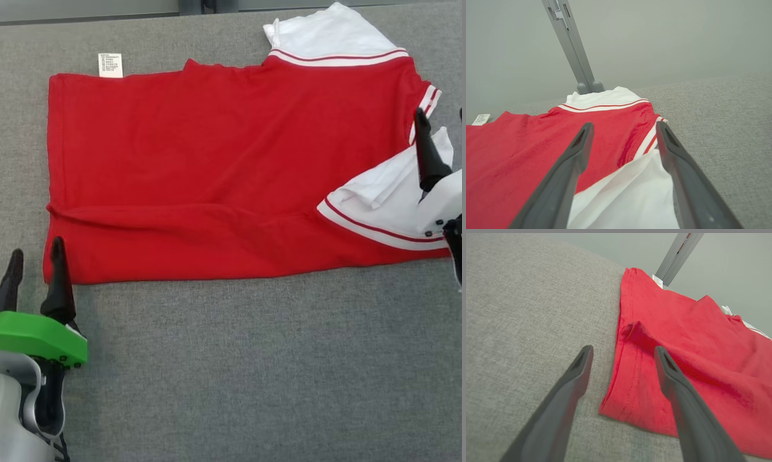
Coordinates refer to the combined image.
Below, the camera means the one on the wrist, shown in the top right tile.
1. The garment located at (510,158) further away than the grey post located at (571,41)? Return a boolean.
false
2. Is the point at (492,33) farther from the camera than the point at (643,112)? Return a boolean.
true
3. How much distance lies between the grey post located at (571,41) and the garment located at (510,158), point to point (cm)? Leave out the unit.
45
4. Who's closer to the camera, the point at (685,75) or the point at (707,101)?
point at (707,101)
